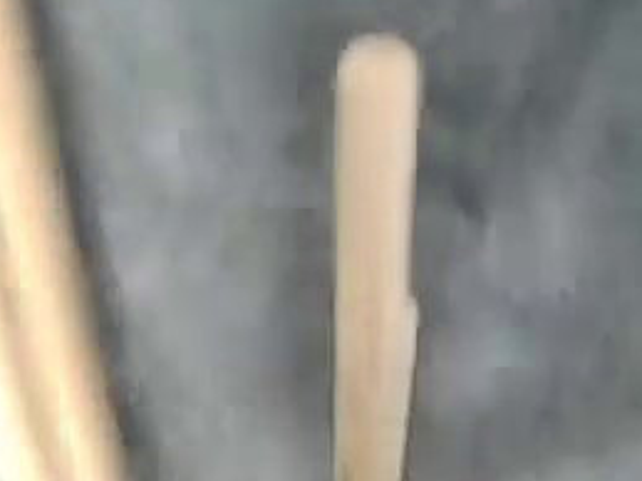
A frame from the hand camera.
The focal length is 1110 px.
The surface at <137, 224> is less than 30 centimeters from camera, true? Yes
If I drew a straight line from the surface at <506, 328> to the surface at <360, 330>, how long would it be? About 1.4 centimeters
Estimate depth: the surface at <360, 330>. About 10.8 centimeters
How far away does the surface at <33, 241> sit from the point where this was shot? About 10.4 centimeters
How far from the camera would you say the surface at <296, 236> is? About 10.3 centimeters
